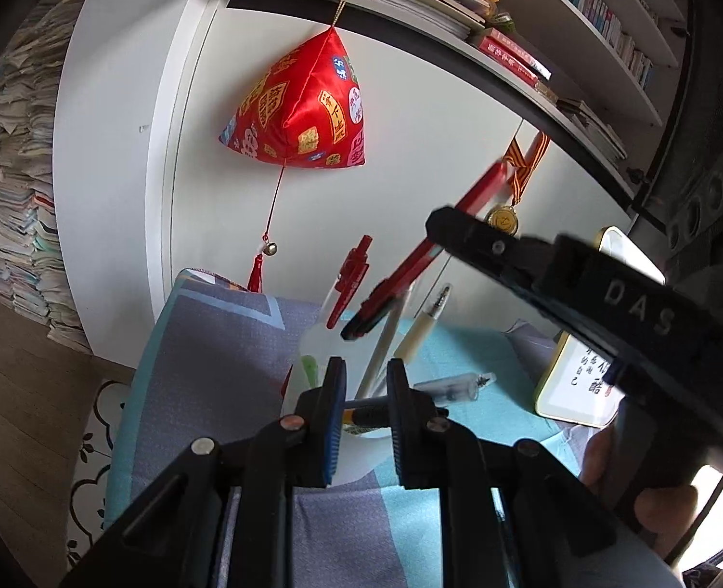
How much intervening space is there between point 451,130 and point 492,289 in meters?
0.37

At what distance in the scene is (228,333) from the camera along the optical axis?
0.770ft

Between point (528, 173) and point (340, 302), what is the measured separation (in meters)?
0.48

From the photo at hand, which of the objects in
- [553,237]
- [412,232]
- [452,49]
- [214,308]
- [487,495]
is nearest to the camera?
[487,495]

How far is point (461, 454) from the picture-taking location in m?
0.06

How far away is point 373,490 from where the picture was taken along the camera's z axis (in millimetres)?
173

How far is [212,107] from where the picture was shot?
32.4cm

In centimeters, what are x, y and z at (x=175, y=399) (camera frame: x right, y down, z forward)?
(-13.2, 7.4, 16.8)

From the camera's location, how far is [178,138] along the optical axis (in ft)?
1.12

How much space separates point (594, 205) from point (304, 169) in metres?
0.64

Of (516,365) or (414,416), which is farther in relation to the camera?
(516,365)

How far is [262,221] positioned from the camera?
45.5 centimetres

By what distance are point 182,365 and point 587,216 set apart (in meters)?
0.79

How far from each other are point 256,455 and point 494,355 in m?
0.35

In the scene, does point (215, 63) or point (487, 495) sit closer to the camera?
point (487, 495)

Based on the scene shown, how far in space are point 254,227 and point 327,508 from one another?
0.42m

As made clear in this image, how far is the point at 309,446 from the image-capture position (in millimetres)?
71

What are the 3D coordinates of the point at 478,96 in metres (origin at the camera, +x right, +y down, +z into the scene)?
(0.182, -0.313, 0.363)

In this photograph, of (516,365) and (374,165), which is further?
(374,165)

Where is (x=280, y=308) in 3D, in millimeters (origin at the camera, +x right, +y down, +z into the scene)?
(-80, 14, 284)

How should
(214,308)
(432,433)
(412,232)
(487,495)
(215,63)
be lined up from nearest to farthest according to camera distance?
(487,495) → (432,433) → (214,308) → (215,63) → (412,232)

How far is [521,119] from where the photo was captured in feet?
1.28

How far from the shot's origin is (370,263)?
1.759 ft
